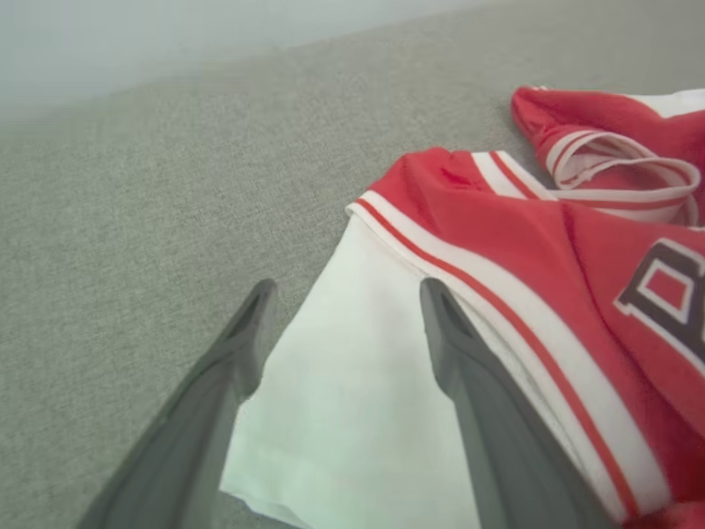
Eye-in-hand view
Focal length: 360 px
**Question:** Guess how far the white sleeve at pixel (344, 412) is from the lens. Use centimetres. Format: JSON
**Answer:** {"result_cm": 12.5}

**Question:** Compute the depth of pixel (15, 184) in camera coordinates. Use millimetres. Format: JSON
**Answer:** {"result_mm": 179}

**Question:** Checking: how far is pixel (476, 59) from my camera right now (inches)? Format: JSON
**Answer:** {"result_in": 10.1}

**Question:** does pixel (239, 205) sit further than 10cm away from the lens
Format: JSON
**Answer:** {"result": true}

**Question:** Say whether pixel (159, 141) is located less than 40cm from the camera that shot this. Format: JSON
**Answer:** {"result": true}

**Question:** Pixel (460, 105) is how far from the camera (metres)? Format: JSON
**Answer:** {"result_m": 0.227}

